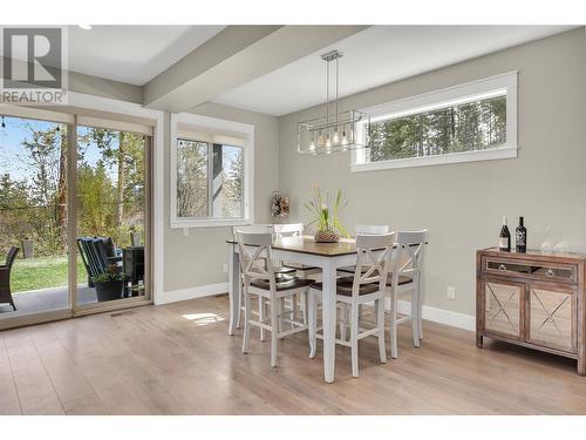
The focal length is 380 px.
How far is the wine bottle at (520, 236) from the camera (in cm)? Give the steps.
Edges: (521, 216), (521, 253)
True size ≈ 28.7 cm
Size in the image = 253 - 216 = 37 px
Distance = focal length · true size / size in the image = 380 · 28.7 / 37 = 294.8 cm
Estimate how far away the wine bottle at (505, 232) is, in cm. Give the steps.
Edges: (504, 217), (505, 251)
True size ≈ 27.3 cm
Size in the image = √((505 - 504)² + (251 - 217)²) = 34 px
Distance = focal length · true size / size in the image = 380 · 27.3 / 34 = 305.1 cm
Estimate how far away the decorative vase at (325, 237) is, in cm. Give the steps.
Edges: (314, 236), (339, 236)
True size ≈ 22.3 cm
Size in the image = 339 - 314 = 25 px
Distance = focal length · true size / size in the image = 380 · 22.3 / 25 = 339.0 cm
